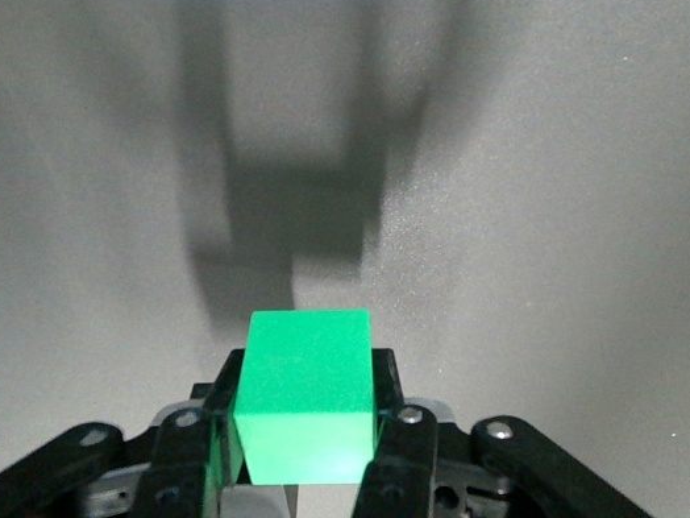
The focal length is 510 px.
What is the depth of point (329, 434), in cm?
12.7
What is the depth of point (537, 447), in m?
0.10
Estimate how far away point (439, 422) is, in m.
0.12
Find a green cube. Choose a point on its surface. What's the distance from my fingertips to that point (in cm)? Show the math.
Where the fingertips would meet: pixel (313, 400), depth: about 16.4 cm
Green cube: pixel (304, 415), depth: about 12.3 cm
Ahead = object depth - fingertip depth = 12.3 - 16.4 = -4.1 cm
Right of the fingertips: about 0.1 cm
Down from the fingertips: about -1.2 cm
Straight-line distance = sqrt(ahead^2 + right^2 + down^2) = sqrt((-4.1)^2 + 0.1^2 + (-1.2)^2) = 4.3 cm
